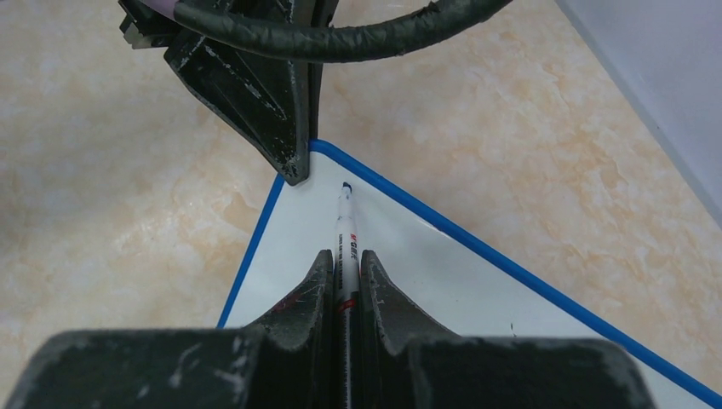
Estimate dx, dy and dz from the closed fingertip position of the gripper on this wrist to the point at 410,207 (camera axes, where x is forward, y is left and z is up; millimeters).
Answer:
(45, -30, 20)

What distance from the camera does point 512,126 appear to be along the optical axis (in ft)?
1.358

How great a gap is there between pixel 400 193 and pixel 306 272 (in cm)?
8.9

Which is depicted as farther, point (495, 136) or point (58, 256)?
point (495, 136)

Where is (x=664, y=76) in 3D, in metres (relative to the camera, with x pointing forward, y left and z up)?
(0.412, -0.344, 0.148)

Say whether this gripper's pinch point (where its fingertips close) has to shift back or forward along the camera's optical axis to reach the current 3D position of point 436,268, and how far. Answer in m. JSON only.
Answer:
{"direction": "forward", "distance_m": 0.056}

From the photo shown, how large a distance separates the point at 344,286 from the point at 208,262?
11.09 inches

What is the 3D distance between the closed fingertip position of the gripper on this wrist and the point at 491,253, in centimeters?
8.2

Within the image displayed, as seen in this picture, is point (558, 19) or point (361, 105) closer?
point (361, 105)

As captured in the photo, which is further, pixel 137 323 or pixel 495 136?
pixel 495 136

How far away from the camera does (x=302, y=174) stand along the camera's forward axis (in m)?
0.196

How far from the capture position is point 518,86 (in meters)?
0.428

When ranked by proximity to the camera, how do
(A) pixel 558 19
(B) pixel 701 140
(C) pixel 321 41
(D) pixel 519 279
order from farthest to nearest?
(A) pixel 558 19
(B) pixel 701 140
(D) pixel 519 279
(C) pixel 321 41

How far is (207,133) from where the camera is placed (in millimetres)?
375

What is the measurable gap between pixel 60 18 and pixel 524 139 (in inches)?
20.61

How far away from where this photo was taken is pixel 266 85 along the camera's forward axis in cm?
17.5

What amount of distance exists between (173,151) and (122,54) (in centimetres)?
12.8

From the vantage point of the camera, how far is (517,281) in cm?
19.1

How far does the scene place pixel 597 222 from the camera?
0.393 m

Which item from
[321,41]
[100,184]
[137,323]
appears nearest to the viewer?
[321,41]

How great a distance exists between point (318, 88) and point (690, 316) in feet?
1.455

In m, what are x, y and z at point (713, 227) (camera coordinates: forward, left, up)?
(0.404, -0.392, -0.023)

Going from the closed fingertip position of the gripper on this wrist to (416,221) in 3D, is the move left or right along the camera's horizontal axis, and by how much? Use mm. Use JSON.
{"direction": "right", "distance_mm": 34}

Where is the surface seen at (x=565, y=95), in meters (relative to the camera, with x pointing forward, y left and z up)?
(0.431, -0.242, 0.132)

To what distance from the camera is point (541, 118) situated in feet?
1.378

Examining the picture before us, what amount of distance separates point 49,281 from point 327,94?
31.7cm

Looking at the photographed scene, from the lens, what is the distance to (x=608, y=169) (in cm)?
41.1
